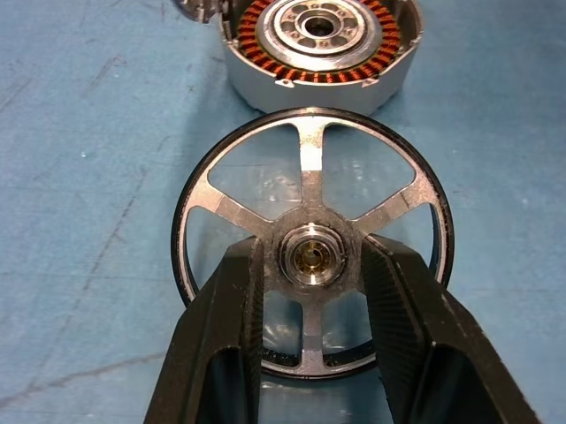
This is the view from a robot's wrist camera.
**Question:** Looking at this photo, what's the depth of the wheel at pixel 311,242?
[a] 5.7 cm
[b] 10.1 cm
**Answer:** b

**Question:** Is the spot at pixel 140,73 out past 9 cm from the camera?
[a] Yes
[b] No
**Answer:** a

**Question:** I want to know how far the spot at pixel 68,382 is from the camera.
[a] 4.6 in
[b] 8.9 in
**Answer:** a

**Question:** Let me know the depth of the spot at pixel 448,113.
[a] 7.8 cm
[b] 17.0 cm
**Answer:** b

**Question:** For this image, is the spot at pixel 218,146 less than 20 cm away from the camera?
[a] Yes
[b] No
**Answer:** a

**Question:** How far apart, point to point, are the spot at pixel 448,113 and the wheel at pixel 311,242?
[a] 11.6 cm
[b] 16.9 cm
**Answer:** a

